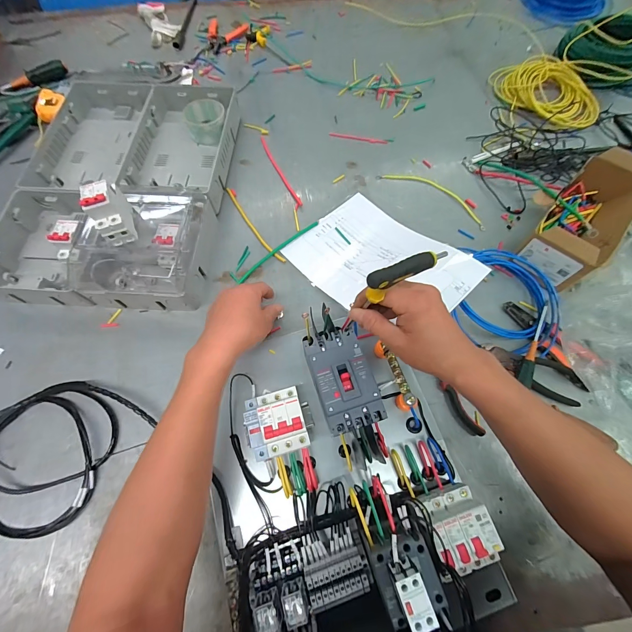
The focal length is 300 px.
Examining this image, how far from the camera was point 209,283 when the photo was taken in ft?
1.748

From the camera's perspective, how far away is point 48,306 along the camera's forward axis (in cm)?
52.1

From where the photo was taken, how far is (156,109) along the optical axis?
65.3 cm

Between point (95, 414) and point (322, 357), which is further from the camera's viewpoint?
point (95, 414)

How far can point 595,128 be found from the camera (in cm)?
68.7

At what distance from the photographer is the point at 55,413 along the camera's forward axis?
451 millimetres

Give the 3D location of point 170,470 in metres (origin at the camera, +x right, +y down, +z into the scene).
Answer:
(-0.139, 0.147, 0.288)

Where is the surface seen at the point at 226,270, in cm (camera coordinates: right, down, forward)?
(-16.1, -8.2, 54.5)

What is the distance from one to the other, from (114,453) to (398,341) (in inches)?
16.84

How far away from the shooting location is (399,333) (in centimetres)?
32.0

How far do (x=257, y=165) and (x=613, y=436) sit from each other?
2.518 ft

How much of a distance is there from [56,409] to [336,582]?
0.457m

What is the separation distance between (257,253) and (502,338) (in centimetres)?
43.9

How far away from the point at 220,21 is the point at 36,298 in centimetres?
87.5

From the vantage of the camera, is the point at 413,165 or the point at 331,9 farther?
the point at 331,9

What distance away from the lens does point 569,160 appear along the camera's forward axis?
0.627m

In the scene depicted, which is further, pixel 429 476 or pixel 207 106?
pixel 207 106

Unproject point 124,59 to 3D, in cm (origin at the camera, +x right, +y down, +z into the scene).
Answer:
(-49.6, -66.6, 78.7)

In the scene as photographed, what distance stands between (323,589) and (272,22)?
4.039 feet

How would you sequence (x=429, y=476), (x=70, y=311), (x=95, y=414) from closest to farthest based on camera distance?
(x=429, y=476) → (x=95, y=414) → (x=70, y=311)

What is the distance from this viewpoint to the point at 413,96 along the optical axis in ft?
2.372

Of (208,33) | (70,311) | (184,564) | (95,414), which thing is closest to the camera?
(184,564)

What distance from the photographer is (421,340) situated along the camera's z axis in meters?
0.305
